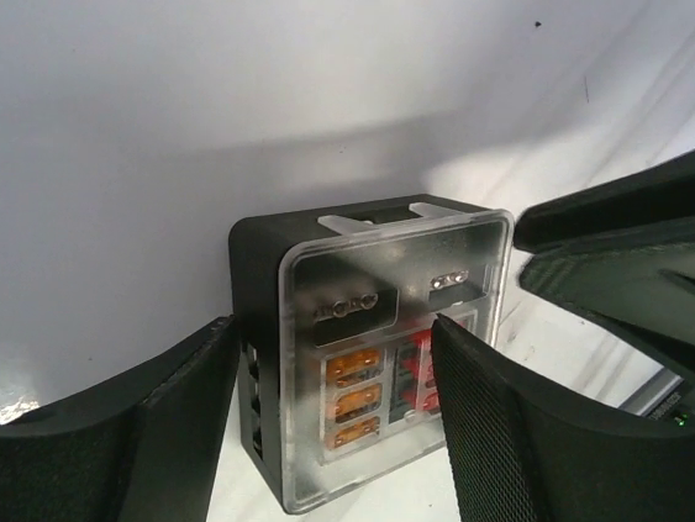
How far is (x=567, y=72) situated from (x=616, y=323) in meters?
0.127

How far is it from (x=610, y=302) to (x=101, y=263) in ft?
0.449

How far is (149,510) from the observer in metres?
0.081

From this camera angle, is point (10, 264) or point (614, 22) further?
point (614, 22)

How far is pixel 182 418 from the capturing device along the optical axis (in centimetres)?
9.8

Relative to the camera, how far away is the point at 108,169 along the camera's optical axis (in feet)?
0.400

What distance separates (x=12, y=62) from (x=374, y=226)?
9.3 centimetres

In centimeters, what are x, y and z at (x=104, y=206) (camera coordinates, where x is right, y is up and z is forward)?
(-6.3, 1.4, 12.4)

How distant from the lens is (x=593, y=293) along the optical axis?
0.132 meters

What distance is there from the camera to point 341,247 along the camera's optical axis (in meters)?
0.124

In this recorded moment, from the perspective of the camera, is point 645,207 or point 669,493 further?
point 645,207

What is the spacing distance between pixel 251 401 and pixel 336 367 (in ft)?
0.107

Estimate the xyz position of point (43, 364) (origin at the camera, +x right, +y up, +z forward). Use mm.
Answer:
(-81, -28, 127)

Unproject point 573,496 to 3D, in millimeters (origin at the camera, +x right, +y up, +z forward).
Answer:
(29, -30, 63)

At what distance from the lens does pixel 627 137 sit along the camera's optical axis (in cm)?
25.4

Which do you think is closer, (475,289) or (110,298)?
(110,298)

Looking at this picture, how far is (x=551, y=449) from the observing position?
0.069 m

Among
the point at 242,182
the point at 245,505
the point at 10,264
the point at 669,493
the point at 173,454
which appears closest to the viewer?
the point at 669,493

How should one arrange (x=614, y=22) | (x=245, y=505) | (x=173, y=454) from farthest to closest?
(x=614, y=22) → (x=245, y=505) → (x=173, y=454)

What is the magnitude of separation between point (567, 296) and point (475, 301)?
0.031m

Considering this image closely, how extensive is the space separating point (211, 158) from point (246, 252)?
2.8 centimetres

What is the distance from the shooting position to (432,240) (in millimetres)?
141

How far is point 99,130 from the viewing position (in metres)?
0.118
